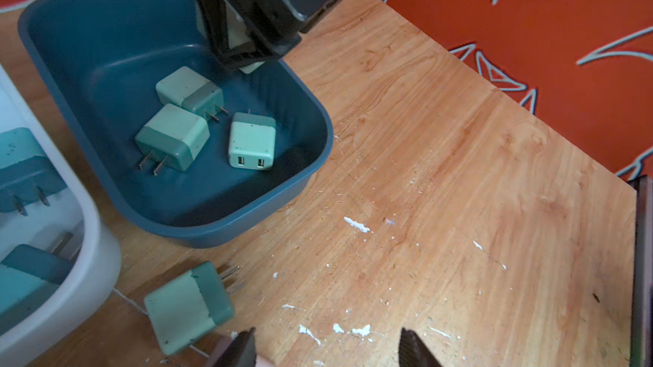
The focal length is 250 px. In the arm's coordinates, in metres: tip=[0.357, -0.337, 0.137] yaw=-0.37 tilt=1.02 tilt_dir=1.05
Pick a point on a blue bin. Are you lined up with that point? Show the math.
Blue bin: pixel (106, 37)
Going straight down, the gripper lands at: (289, 350)
Error right in the picture ≈ -0.199 m
Error up in the picture ≈ 0.249 m
Picture right, in the arm's axes = (cos(yaw), sin(yaw)) = (cos(-0.37), sin(-0.37)) = (0.932, -0.362)
Picture up, in the arm's axes = (-sin(yaw), cos(yaw)) = (0.362, 0.932)
Move = error right * picture right + error up * picture up = -0.199 * (0.932, -0.362) + 0.249 * (0.362, 0.932) = (-0.095, 0.304) m
New position = tip + move = (0.357, -0.337) + (-0.095, 0.304) = (0.262, -0.033) m
Length of the move = sqrt((-0.095)^2 + 0.304^2) = 0.318 m
Lined up (within 0.02 m)? 0.318 >= 0.02, so no
